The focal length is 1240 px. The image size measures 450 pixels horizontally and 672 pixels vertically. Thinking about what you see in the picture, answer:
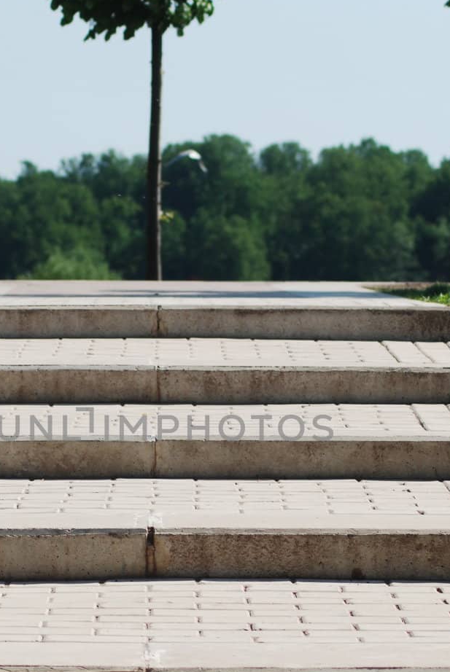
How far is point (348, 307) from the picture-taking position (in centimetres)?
870

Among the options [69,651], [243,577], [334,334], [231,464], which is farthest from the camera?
[334,334]

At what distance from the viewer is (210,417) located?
22.6 feet

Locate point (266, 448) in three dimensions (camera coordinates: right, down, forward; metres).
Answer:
(0.21, 0.58, 6.37)

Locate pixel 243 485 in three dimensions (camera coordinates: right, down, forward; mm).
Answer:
(93, 751, 6241)

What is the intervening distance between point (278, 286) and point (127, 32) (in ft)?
13.2

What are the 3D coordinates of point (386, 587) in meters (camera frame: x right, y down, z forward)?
(0.70, 1.09, 5.34)

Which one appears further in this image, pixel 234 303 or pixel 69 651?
pixel 234 303

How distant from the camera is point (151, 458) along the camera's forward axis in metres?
6.34

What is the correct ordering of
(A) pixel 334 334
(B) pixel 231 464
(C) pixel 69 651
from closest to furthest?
(C) pixel 69 651, (B) pixel 231 464, (A) pixel 334 334

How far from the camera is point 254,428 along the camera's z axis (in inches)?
262

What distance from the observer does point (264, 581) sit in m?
5.37

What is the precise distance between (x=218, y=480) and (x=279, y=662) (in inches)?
76.1

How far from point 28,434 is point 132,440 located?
58 cm

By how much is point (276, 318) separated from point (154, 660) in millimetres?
4418

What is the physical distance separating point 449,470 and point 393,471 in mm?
288

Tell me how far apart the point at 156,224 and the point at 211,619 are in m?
10.9

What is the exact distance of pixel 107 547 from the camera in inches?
210

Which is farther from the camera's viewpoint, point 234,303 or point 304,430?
point 234,303

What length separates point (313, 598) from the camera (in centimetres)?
518

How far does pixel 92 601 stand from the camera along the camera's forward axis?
5085mm

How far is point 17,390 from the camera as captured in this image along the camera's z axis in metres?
7.23

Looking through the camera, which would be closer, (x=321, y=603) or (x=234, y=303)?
(x=321, y=603)
